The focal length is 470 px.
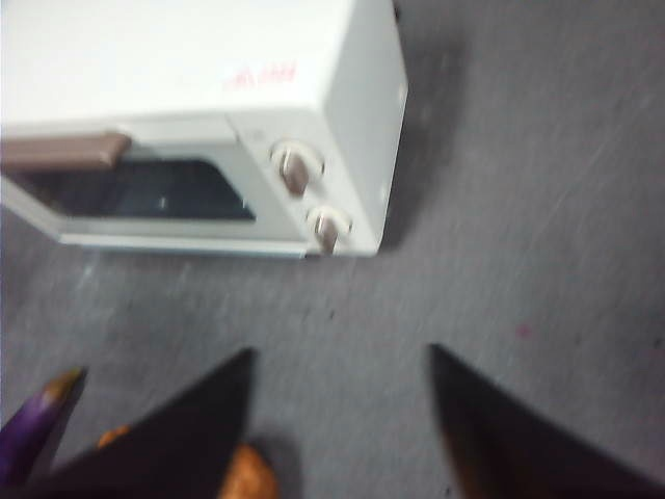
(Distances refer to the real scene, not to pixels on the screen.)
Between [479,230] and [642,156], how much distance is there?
0.514ft

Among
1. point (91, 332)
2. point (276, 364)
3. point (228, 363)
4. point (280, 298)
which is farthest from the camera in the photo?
point (91, 332)

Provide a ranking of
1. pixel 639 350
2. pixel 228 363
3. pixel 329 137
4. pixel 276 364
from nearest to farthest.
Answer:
pixel 228 363
pixel 329 137
pixel 639 350
pixel 276 364

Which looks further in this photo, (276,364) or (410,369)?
(276,364)

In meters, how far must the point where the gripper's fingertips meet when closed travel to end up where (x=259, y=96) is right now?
0.195

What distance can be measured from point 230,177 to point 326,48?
11.9 centimetres

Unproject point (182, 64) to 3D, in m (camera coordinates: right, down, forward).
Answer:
(-0.103, -0.119, 0.307)

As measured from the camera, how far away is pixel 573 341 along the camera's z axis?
0.352 metres

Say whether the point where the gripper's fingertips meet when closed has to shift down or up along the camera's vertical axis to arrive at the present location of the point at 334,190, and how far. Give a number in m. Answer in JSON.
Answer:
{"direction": "up", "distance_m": 0.070}

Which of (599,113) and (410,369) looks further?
(599,113)

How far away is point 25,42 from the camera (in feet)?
1.255

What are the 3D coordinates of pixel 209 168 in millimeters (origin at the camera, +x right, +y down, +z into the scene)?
(-96, -58, 344)

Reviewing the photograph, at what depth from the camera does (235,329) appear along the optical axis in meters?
0.433

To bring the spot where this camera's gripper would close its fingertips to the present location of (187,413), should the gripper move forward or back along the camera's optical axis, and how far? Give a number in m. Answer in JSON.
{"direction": "back", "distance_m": 0.037}

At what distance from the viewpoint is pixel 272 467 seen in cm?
36.0

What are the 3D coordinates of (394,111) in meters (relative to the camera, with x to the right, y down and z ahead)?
(0.050, -0.128, 0.440)

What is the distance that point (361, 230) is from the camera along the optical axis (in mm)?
375

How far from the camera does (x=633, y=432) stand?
313 millimetres

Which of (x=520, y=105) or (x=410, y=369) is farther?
(x=520, y=105)

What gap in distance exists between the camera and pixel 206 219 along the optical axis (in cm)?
41.9

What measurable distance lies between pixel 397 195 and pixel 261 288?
0.528 feet

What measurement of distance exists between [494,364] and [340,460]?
5.37 inches

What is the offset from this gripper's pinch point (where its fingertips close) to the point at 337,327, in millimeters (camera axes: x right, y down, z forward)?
(-4, 40, 284)

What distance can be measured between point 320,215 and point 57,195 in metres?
0.267

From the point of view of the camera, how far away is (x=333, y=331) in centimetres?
40.7

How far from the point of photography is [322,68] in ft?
0.887
